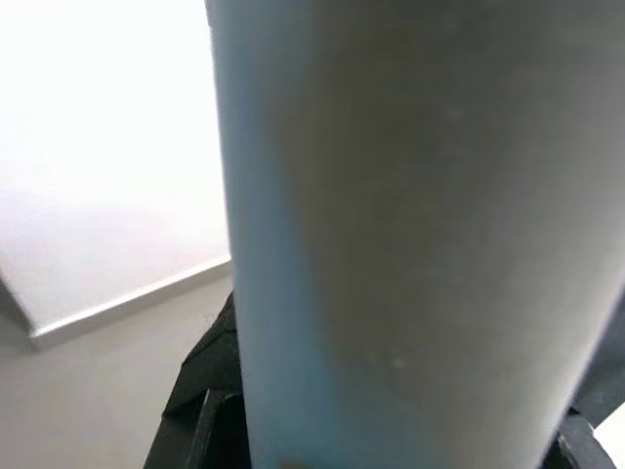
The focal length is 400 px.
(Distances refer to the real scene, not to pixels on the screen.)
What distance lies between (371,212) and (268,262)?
0.057ft

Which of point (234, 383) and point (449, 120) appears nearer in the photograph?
point (449, 120)

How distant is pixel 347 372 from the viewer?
60 mm

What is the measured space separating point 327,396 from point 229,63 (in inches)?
2.06

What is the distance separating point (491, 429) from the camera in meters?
0.063

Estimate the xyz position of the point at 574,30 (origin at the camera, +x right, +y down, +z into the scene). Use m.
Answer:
(0.031, -0.024, 0.047)

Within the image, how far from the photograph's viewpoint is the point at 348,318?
0.057 meters

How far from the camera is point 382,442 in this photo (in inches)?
2.51

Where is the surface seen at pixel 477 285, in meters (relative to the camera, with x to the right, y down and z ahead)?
(0.022, 0.007, 0.054)

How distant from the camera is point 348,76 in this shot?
0.162 feet

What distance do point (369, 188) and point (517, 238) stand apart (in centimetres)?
2.1

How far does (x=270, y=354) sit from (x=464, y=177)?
0.041 metres

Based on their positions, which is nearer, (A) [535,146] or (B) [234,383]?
(A) [535,146]

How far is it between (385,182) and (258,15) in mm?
27

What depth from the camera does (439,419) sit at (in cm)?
6.2

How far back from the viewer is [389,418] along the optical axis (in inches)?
2.45

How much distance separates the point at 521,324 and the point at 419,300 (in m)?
0.015

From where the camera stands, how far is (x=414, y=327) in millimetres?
56

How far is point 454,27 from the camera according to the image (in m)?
0.046

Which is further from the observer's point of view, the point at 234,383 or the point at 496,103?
the point at 234,383

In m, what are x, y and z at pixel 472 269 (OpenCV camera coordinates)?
(0.022, 0.005, 0.053)
